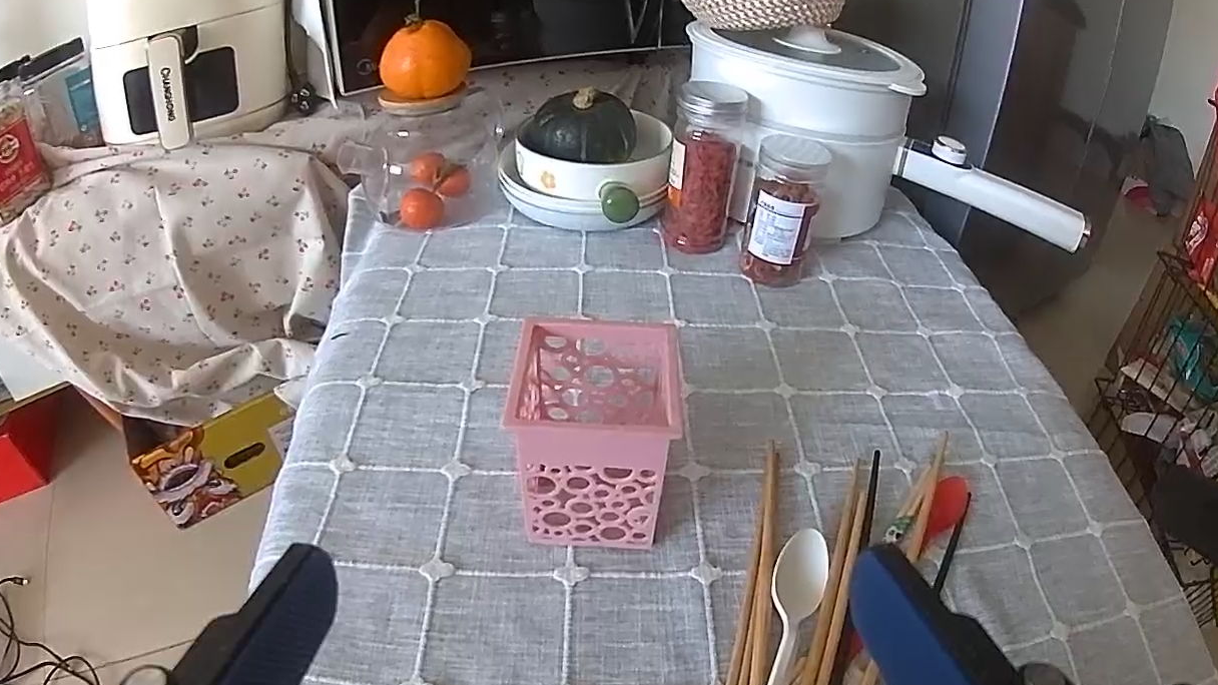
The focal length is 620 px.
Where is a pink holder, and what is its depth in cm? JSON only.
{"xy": [576, 472], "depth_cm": 28.0}
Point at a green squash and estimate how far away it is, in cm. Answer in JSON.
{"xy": [587, 123], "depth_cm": 51.7}
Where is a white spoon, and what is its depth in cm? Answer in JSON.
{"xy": [804, 558], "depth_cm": 31.0}
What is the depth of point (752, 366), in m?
0.433
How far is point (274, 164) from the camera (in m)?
0.540
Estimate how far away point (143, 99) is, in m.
0.461
